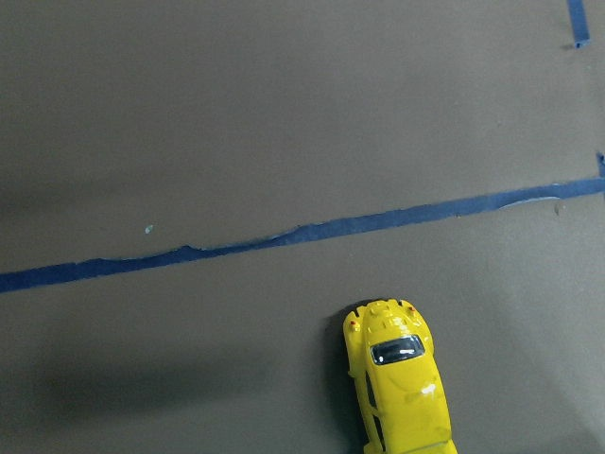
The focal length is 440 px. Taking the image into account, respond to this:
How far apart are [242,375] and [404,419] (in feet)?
0.29

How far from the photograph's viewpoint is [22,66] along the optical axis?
23.3 cm

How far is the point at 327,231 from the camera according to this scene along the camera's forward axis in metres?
0.25

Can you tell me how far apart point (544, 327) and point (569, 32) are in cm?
18.0

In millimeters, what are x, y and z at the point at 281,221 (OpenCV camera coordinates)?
(-13, -2, 246)

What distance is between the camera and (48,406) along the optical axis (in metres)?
0.23

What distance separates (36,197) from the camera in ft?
0.76

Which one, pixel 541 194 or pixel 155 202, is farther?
pixel 541 194

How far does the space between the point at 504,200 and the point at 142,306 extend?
21.6 cm

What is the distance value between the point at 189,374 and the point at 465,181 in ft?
0.63

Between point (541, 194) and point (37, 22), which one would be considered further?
point (541, 194)

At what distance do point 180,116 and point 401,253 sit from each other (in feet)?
0.48

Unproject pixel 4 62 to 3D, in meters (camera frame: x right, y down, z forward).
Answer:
(-0.160, -0.087, 0.232)

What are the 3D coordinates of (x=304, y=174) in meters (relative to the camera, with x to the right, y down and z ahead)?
(0.001, -0.029, 0.248)

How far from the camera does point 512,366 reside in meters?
0.26

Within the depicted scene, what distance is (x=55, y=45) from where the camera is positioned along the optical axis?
0.771ft

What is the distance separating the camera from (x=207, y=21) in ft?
0.80

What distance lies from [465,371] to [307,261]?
0.11m

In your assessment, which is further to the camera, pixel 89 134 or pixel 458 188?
pixel 458 188

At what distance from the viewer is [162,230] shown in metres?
0.24

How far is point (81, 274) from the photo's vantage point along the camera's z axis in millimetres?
233
